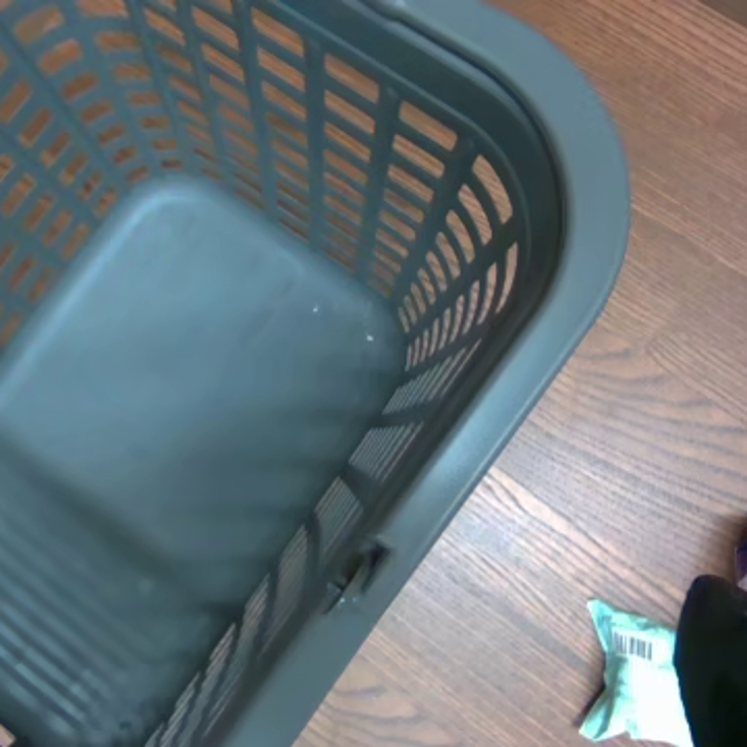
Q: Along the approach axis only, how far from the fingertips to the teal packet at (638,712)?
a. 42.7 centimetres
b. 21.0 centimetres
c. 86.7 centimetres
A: b. 21.0 centimetres
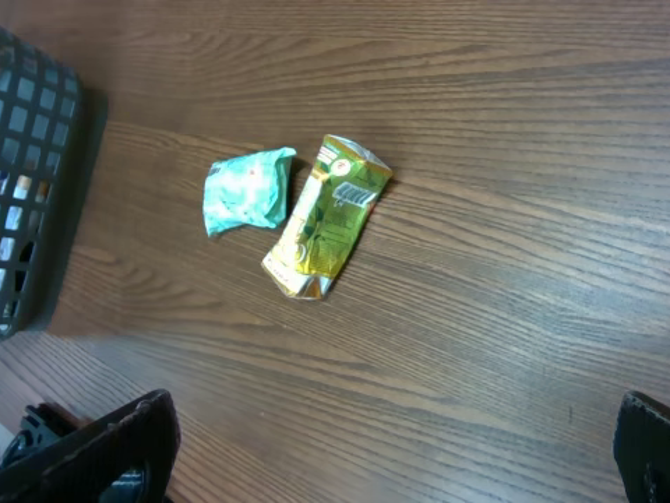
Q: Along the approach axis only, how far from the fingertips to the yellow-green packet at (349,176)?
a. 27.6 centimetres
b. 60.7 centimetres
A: a. 27.6 centimetres
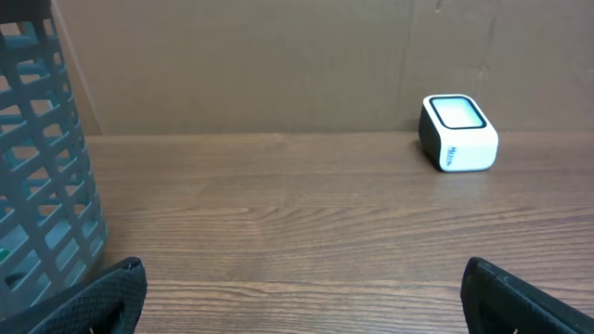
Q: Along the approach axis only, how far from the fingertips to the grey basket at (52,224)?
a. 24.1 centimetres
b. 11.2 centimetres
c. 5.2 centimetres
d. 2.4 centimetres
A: b. 11.2 centimetres
